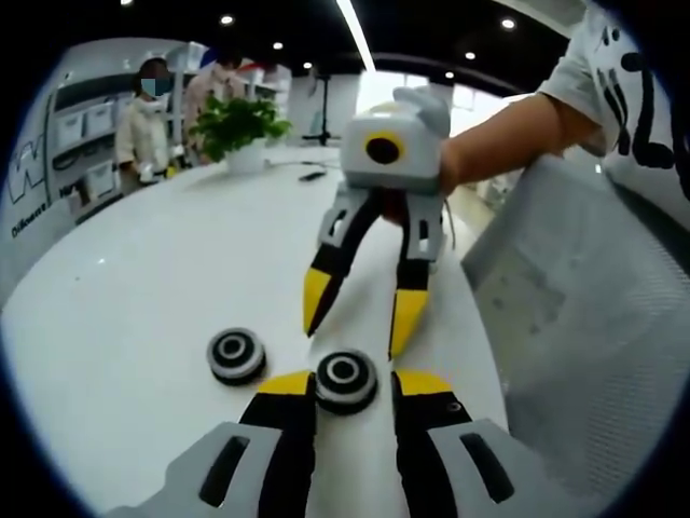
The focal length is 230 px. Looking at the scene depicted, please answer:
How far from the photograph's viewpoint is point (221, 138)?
0.56 meters

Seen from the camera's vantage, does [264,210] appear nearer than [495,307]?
No

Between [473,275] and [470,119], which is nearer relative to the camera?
[473,275]

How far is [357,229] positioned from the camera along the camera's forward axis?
0.19 metres

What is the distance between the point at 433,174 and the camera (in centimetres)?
15.2

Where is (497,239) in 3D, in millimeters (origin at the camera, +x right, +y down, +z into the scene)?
(186, -36, 251)

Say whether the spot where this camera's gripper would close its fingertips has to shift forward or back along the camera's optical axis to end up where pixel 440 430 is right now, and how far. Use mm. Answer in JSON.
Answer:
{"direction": "back", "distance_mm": 57}

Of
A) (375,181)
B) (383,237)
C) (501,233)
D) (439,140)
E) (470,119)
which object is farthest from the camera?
(470,119)

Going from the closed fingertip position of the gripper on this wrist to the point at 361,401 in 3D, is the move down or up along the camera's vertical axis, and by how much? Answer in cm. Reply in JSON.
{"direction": "down", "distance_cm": 2.3}

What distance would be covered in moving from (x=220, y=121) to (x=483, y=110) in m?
5.30

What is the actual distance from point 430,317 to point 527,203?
0.612 feet

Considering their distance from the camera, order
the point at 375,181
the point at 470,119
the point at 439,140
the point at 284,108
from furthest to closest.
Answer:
the point at 470,119 → the point at 284,108 → the point at 375,181 → the point at 439,140

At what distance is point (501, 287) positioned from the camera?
22.9 centimetres

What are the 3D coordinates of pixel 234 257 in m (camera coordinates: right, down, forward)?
(-0.147, -0.012, 0.262)

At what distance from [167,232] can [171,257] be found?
0.373ft

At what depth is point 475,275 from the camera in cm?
27.4

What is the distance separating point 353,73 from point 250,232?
504.6cm

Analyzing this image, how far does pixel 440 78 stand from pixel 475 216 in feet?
11.12

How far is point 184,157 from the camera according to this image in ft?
3.33

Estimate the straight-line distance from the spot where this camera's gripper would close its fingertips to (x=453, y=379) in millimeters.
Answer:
82

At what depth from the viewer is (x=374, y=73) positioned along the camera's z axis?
3500mm

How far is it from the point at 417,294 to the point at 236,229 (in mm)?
299

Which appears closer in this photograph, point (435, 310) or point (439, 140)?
point (439, 140)

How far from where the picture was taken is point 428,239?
0.16 m

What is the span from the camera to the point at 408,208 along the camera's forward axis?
17.3 cm

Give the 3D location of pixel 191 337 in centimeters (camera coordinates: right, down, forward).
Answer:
(-13.7, 5.9, 15.5)

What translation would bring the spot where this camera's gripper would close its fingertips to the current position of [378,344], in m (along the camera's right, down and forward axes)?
(0.017, 0.002, 0.057)
